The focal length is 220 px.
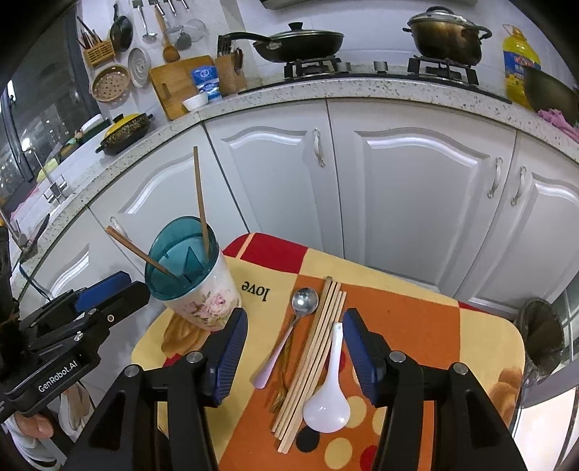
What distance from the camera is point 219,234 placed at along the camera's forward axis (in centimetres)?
86.3

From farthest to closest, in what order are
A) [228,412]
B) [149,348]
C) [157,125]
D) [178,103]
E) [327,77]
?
[157,125]
[178,103]
[327,77]
[149,348]
[228,412]

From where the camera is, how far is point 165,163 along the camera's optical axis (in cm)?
56.8

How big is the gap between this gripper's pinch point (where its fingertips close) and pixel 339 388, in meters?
0.168

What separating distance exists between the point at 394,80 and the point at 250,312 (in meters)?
0.498

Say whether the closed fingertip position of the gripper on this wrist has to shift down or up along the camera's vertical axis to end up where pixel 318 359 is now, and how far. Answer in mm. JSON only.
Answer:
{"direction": "down", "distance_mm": 93}

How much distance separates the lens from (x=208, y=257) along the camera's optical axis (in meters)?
0.308

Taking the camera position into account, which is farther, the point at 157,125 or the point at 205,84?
the point at 157,125

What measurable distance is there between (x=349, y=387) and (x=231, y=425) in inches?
6.25

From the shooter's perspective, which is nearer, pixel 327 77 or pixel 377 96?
pixel 377 96

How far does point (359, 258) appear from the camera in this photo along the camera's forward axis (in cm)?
77.9

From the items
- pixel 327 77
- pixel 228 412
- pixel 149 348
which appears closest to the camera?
pixel 228 412

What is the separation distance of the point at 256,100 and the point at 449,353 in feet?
2.153

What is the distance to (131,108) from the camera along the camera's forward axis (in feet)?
2.390

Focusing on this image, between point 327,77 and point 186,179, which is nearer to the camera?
point 327,77

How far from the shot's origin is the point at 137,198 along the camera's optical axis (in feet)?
1.712

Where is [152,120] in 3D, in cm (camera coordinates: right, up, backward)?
(-66.4, 65.3, -75.7)

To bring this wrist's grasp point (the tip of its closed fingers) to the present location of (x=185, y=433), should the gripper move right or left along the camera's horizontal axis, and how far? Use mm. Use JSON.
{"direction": "left", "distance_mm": 29}

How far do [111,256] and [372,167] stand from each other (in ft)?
2.465

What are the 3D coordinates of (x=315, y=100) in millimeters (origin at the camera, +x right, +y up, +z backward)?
(56, 365, -423)

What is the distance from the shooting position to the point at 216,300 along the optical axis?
0.279m

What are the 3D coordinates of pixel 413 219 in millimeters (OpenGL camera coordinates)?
(331, 103, -538)

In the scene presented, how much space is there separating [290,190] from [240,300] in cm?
46.0

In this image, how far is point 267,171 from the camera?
683mm

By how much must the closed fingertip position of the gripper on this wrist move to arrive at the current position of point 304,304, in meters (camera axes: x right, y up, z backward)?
(0.017, -0.029, -0.178)

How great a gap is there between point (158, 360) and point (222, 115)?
67.6cm

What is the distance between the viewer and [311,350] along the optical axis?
0.272m
